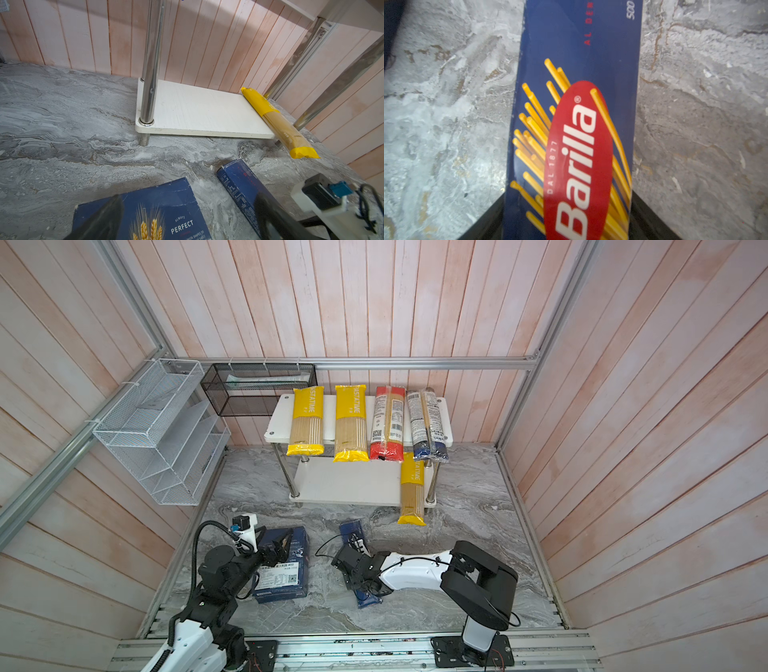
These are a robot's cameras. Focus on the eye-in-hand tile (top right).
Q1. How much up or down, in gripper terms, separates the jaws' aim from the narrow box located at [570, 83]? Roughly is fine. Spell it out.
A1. Seven centimetres up

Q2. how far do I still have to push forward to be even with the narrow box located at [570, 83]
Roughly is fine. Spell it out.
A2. One centimetre

